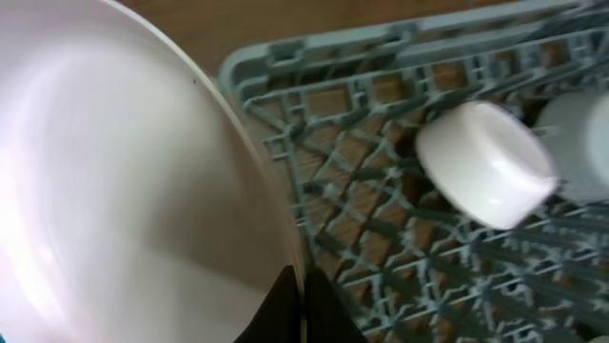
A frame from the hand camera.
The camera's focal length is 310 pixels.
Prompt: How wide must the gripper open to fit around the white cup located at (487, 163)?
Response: 10.3cm

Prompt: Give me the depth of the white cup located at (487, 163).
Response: 23.0cm

